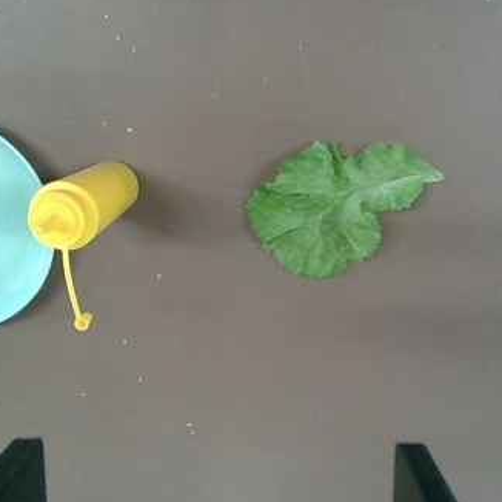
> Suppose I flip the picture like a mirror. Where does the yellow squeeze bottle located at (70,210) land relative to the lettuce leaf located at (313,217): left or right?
right
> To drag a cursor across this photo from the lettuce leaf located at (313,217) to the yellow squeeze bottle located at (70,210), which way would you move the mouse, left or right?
left
